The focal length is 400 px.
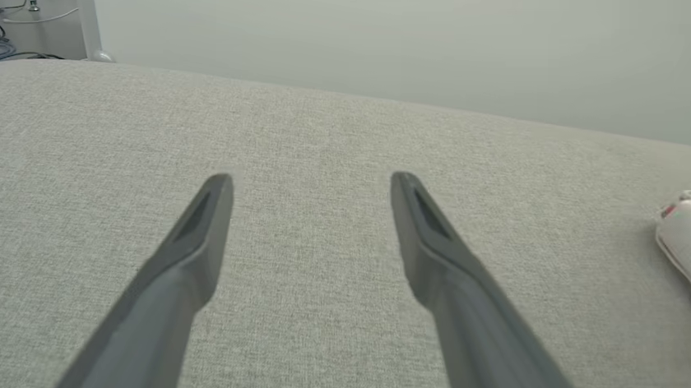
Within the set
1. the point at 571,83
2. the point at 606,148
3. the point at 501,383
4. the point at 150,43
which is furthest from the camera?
the point at 571,83

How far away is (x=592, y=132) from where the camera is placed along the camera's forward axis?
0.480m

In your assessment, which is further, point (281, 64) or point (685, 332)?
point (281, 64)

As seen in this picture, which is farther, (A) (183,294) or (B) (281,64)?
(B) (281,64)

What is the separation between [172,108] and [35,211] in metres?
0.145

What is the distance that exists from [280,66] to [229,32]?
9.6 centimetres

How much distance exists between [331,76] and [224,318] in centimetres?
51.6

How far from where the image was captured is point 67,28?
1.169 metres

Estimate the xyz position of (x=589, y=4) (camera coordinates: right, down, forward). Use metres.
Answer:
(0.347, -0.271, 0.587)

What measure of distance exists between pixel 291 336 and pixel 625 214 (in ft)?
0.957

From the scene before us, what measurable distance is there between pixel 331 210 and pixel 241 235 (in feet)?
0.211

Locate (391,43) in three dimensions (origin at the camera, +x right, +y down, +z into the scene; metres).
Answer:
(0.072, -0.233, 0.617)

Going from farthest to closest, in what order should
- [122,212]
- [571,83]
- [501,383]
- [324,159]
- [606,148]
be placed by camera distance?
1. [571,83]
2. [606,148]
3. [324,159]
4. [122,212]
5. [501,383]

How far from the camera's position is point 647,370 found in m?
0.240

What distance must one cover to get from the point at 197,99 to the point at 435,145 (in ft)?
0.720

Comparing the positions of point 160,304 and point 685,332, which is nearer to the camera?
point 160,304

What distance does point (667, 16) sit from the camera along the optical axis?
603 millimetres

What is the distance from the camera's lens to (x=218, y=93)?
369mm

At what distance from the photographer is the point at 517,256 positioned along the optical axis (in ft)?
0.918

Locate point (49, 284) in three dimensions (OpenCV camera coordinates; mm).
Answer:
(-153, 48, 193)

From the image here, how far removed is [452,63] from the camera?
64.2 cm

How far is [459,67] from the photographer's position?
646 mm

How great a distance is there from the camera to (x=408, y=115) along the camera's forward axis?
0.411 m
